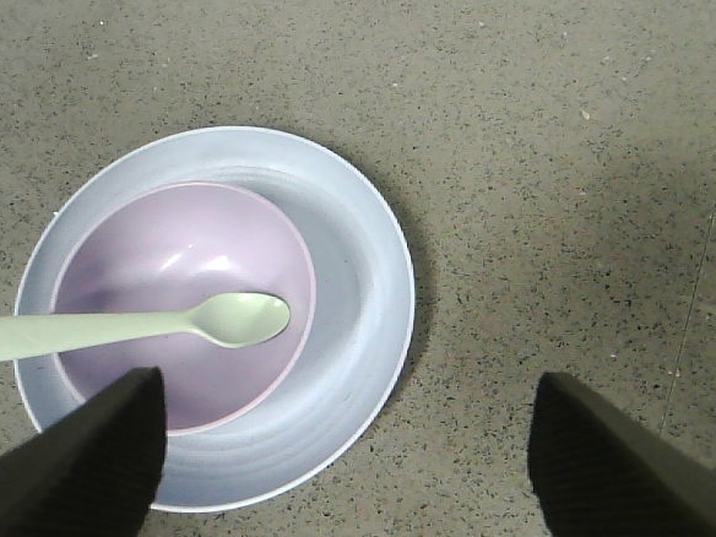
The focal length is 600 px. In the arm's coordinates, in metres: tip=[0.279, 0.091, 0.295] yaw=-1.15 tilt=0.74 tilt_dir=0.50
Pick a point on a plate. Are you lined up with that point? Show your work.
Plate: at (236, 465)
Spot straight below the gripper: (371, 466)
Error right in the image: about -0.068 m
Error up in the image: about -0.001 m
Image right, in the arm's axes = (cos(yaw), sin(yaw)) = (cos(-1.15), sin(-1.15)) = (0.408, -0.913)
Image up, in the arm's axes = (-sin(yaw), cos(yaw)) = (0.913, 0.408)
Move = error right * image right + error up * image up = -0.068 * (0.408, -0.913) + (-0.001) * (0.913, 0.408) = (-0.029, 0.062) m
New position = tip + move = (0.279, 0.091) + (-0.029, 0.062) = (0.250, 0.153) m
Length of the move = sqrt((-0.029)^2 + 0.062^2) = 0.068 m
Lined up (within 0.02 m)? 0.068 >= 0.02, so no
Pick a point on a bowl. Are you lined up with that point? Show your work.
Bowl: at (189, 242)
Spot straight below the gripper: (371, 466)
Error right in the image: about -0.107 m
Error up in the image: about 0.125 m
Image right, in the arm's axes = (cos(yaw), sin(yaw)) = (cos(-1.15), sin(-1.15)) = (0.408, -0.913)
Image up, in the arm's axes = (-sin(yaw), cos(yaw)) = (0.913, 0.408)
Move = error right * image right + error up * image up = -0.107 * (0.408, -0.913) + 0.125 * (0.913, 0.408) = (0.070, 0.149) m
New position = tip + move = (0.279, 0.091) + (0.070, 0.149) = (0.349, 0.240) m
Length of the move = sqrt(0.070^2 + 0.149^2) = 0.165 m
Lined up (within 0.02 m)? 0.165 >= 0.02, so no
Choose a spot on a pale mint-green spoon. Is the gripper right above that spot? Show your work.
Pale mint-green spoon: at (236, 319)
Spot straight below the gripper: (371, 466)
Error right in the image: about -0.075 m
Error up in the image: about 0.076 m
Image right, in the arm's axes = (cos(yaw), sin(yaw)) = (cos(-1.15), sin(-1.15)) = (0.408, -0.913)
Image up, in the arm's axes = (-sin(yaw), cos(yaw)) = (0.913, 0.408)
Move = error right * image right + error up * image up = -0.075 * (0.408, -0.913) + 0.076 * (0.913, 0.408) = (0.039, 0.099) m
New position = tip + move = (0.279, 0.091) + (0.039, 0.099) = (0.318, 0.190) m
Length of the move = sqrt(0.039^2 + 0.099^2) = 0.106 m
Lined up (within 0.02 m)? 0.106 >= 0.02, so no
